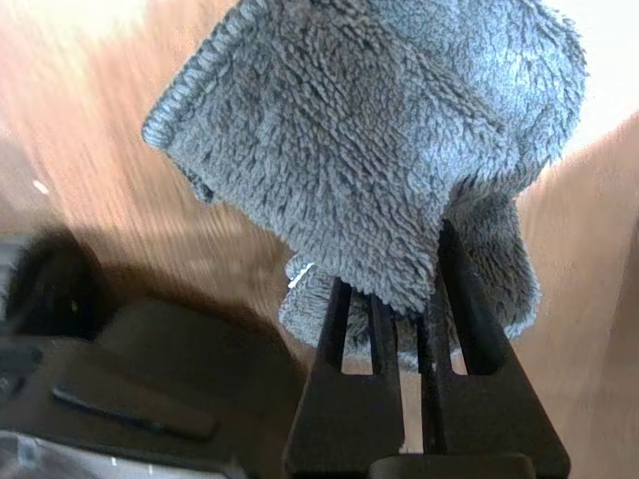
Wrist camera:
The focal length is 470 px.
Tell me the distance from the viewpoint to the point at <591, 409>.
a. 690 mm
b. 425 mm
a
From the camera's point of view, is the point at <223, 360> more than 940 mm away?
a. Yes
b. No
b
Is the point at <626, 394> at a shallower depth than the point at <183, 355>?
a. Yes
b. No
b
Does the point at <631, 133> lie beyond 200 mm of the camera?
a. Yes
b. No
a
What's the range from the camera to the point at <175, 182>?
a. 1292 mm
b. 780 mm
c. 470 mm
c
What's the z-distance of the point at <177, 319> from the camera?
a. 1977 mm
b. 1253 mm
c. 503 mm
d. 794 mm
c
